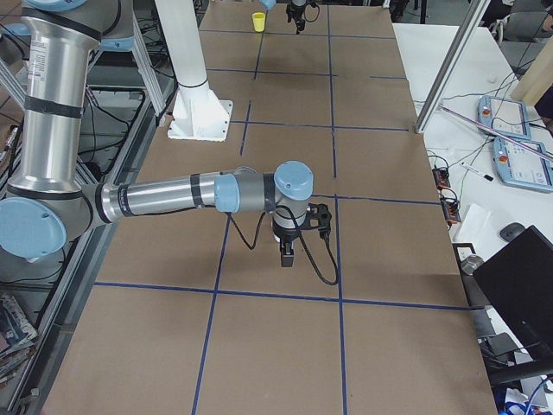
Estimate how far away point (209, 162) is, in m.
1.342
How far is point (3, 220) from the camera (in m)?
0.548
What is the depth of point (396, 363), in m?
0.905
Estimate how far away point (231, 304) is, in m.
1.002
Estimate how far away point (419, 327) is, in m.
0.961
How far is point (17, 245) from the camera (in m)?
0.564
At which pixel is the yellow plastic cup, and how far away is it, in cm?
(258, 18), 191.4 cm
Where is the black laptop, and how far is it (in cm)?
(518, 280), 82.8 cm
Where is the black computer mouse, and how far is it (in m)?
(510, 231), 1.239 m
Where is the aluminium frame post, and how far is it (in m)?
(473, 15), 1.016 m
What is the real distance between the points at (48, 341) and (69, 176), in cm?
159.6
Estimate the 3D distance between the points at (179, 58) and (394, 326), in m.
1.168
